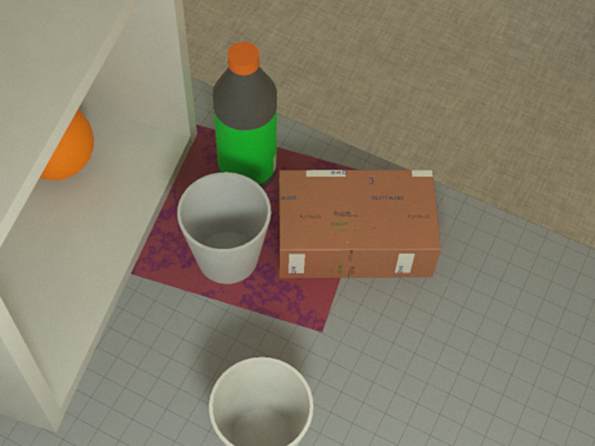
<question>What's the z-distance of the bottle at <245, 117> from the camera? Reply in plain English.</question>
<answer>I'd say 944mm.</answer>
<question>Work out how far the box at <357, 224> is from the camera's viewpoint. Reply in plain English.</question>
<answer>Around 973mm.</answer>
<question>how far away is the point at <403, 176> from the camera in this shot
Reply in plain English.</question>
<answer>Somewhere near 1005mm.</answer>
